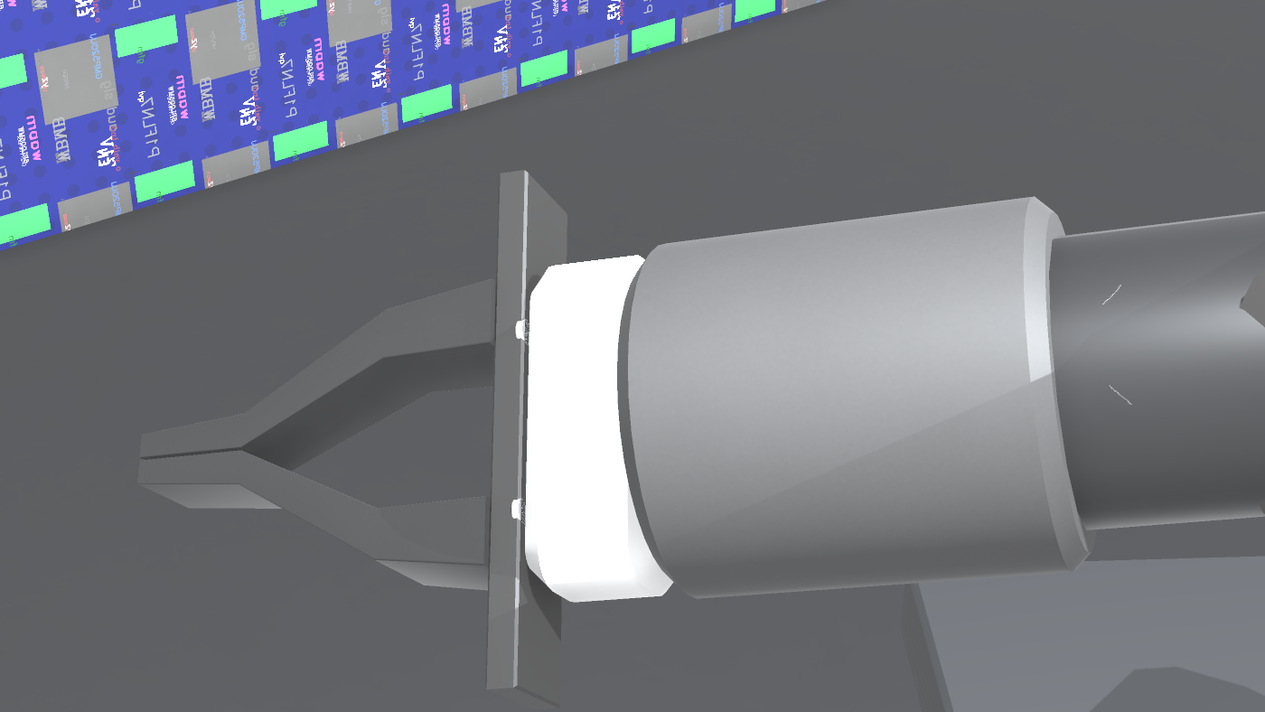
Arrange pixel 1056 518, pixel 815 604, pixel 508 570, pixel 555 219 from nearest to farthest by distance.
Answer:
pixel 1056 518, pixel 508 570, pixel 555 219, pixel 815 604

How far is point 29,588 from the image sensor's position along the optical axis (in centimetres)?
185.6

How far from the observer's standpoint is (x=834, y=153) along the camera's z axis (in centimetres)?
262.7

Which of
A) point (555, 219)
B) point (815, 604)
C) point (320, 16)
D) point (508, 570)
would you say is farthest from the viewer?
point (320, 16)

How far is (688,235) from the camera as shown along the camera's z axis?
2.436 m

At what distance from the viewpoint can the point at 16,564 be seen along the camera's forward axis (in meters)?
1.887

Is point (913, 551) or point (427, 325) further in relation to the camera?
point (427, 325)

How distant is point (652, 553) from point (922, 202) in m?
2.191

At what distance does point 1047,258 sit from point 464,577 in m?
0.122

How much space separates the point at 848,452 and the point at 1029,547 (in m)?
0.034

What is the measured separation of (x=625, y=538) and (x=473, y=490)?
163.9cm

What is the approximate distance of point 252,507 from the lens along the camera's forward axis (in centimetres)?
41.1

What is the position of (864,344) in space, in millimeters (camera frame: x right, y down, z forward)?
(37, -2, 335)

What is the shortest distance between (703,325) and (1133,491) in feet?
0.246

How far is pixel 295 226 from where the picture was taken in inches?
96.54

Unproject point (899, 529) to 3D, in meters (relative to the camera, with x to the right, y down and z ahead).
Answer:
(0.044, 0.028, 0.340)

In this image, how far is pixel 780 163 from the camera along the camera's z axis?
102.43 inches

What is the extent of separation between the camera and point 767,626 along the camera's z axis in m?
1.813

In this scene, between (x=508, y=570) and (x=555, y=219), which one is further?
(x=555, y=219)

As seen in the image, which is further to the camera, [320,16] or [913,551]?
[320,16]

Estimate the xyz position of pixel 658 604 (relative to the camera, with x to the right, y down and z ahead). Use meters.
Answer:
(0.023, 0.221, 1.839)

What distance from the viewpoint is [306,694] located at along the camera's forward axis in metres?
1.734
